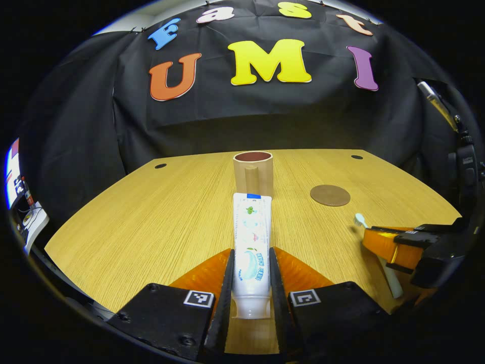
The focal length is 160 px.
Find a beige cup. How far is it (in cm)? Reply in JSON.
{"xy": [253, 162], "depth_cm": 23.9}
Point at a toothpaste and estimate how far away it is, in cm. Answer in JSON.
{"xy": [251, 282], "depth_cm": 10.5}
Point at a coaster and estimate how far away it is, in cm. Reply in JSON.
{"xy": [329, 195], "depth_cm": 29.7}
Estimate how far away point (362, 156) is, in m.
0.524
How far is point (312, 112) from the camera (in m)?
0.570
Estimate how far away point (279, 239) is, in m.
0.207
